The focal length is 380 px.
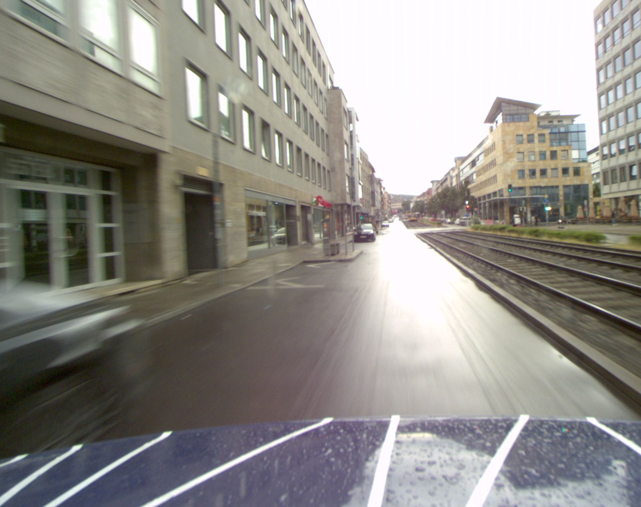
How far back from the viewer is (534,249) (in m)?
17.2

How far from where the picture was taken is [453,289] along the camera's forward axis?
29.0ft

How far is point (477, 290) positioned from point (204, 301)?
6.11 metres

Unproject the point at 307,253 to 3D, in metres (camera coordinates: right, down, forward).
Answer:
(-0.47, -0.06, 20.55)

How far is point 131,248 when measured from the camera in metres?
10.8

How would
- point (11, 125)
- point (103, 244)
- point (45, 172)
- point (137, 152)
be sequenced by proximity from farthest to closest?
point (103, 244) > point (137, 152) > point (45, 172) > point (11, 125)

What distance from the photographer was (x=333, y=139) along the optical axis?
1434 inches

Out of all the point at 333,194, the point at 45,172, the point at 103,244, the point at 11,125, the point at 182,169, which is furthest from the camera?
the point at 333,194

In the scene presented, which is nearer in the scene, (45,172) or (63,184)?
(45,172)

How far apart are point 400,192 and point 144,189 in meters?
66.6

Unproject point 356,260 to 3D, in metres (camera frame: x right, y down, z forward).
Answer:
(1.70, 0.30, 16.57)

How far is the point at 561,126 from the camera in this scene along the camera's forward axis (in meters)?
62.5

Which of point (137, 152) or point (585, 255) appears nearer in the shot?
point (137, 152)

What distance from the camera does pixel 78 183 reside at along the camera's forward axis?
429 inches

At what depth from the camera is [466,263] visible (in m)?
13.0

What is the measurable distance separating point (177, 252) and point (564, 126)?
7484 cm

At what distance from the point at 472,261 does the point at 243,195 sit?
9420 mm

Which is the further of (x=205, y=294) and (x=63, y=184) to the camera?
(x=63, y=184)

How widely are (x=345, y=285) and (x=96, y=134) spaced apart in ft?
20.6

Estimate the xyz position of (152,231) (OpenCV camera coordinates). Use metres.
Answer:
(-4.16, -0.62, 10.93)

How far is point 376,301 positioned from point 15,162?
735 centimetres

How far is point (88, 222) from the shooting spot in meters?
11.0

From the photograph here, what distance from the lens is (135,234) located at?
35.3 ft
